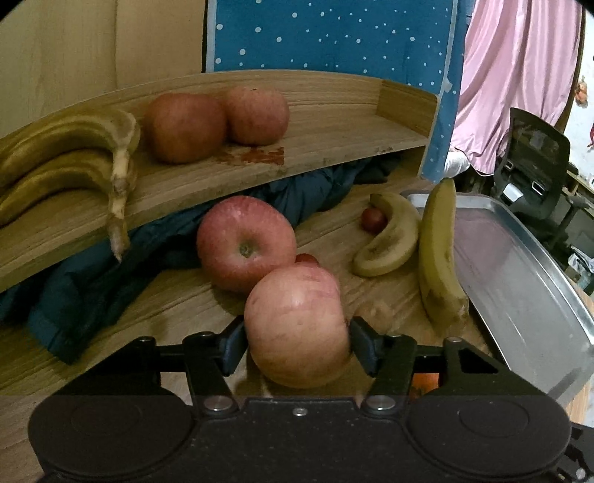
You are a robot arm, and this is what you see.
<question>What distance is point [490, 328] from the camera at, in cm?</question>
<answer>Approx. 18 centimetres.</answer>
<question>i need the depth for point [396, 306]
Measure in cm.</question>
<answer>Approx. 21 centimetres.</answer>
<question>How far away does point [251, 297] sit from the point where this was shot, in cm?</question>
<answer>Approx. 13 centimetres.</answer>
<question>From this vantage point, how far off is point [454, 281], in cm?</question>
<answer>Approx. 19 centimetres.</answer>
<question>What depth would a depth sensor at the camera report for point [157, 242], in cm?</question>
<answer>Approx. 17 centimetres.</answer>
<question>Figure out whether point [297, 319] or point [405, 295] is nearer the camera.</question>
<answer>Point [297, 319].</answer>
